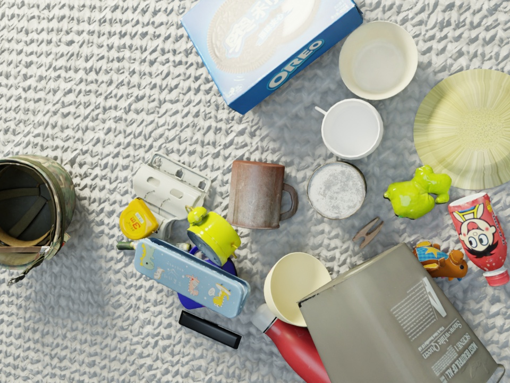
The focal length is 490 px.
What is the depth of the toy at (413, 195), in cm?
76.8
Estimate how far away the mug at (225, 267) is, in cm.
85.3
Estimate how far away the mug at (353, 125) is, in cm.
76.9
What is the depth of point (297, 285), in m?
0.77
